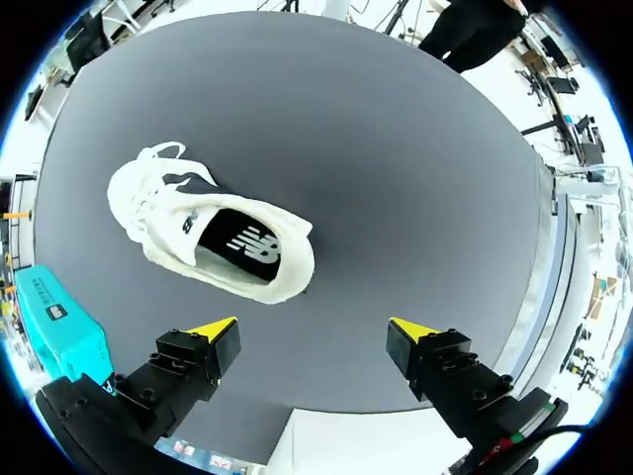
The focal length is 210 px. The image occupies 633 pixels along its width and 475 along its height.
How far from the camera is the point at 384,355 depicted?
0.27 meters

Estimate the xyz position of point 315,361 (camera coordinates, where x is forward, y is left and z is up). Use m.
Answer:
(0.259, -0.001, -0.166)

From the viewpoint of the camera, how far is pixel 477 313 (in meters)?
0.28

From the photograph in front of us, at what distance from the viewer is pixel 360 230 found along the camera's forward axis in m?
0.25

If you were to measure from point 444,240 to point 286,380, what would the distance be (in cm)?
30.8

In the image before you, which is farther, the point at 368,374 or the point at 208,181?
the point at 368,374

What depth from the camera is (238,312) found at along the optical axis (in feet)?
0.80

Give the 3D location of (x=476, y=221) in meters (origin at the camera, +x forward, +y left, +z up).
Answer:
(0.263, -0.262, 0.035)

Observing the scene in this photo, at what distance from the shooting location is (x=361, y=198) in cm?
24.4

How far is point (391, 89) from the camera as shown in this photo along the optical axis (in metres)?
0.23

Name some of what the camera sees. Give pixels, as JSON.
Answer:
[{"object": "sneaker", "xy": [213, 238]}]

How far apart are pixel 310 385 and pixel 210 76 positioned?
489 millimetres

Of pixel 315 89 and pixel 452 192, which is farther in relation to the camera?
pixel 452 192

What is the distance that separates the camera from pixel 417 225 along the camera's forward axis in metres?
0.25

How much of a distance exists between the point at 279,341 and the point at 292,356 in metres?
0.03

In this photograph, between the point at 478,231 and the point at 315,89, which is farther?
the point at 478,231

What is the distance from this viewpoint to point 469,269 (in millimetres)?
269

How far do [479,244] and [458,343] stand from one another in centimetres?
29.8
